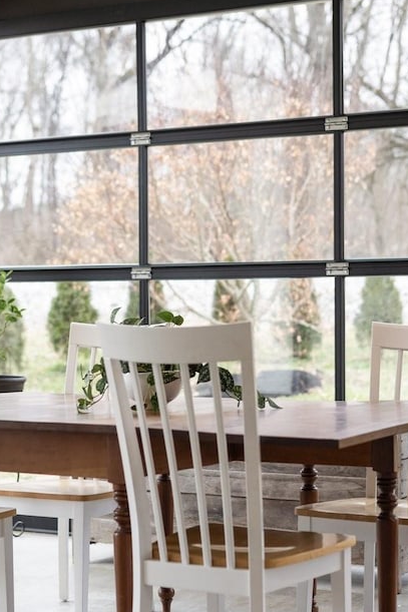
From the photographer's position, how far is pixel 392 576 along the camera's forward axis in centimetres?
309

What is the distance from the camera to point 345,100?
16.2 feet

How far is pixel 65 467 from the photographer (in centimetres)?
307

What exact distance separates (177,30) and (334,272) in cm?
133

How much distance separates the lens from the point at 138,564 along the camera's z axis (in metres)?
2.80

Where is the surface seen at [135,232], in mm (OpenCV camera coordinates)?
(-312, -335, 5467)

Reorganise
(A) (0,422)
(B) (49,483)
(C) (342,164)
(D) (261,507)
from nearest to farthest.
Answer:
(D) (261,507) → (A) (0,422) → (B) (49,483) → (C) (342,164)

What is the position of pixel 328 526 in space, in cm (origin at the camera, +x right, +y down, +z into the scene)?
(36, 63, 346)

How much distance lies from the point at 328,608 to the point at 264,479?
0.62 m

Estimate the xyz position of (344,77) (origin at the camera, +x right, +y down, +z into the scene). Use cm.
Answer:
(58, -95, 495)

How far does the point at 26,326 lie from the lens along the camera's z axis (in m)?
5.82

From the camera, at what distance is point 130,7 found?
5.41m

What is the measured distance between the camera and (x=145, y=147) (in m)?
5.41

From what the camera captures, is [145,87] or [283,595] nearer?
[283,595]

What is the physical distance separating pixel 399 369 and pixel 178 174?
1.87 metres

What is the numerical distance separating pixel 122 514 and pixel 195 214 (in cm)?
254

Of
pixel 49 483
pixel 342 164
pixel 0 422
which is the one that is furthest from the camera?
pixel 342 164

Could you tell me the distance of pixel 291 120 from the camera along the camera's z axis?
5.07 meters

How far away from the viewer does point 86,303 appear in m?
5.64

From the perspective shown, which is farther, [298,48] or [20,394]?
[298,48]

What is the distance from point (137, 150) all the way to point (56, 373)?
1.14 metres

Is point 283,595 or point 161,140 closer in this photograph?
point 283,595

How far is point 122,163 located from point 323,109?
1.01 meters
